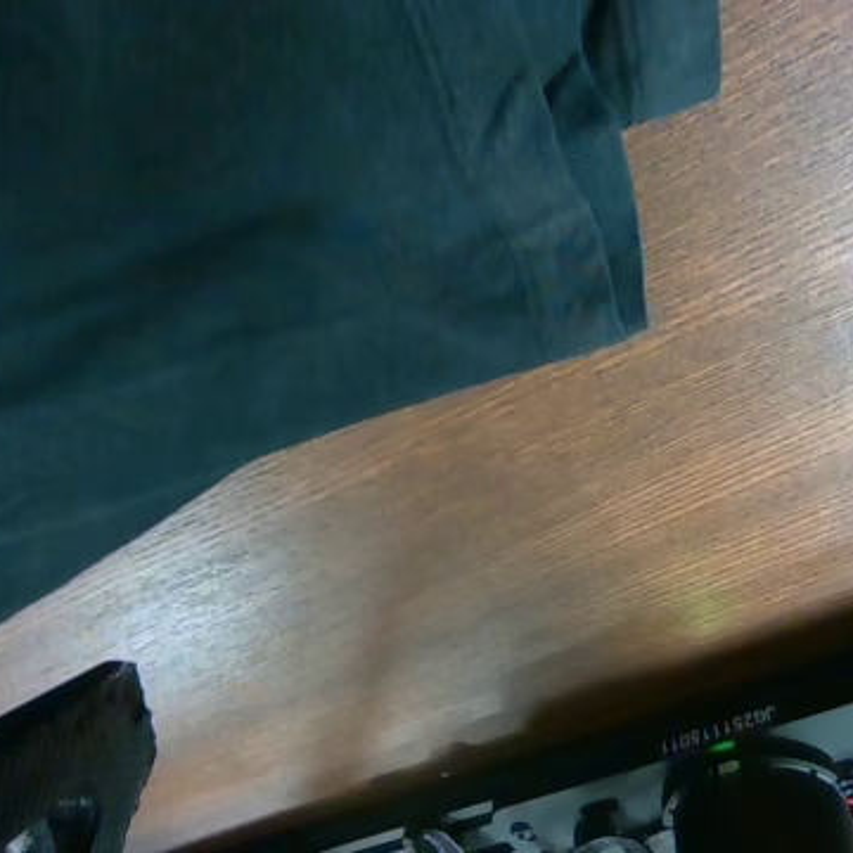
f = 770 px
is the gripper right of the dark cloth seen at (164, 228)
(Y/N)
Y.
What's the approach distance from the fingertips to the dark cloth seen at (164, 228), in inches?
6.4
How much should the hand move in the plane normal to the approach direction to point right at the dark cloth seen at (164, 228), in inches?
left: 4.1 / up: 1.1
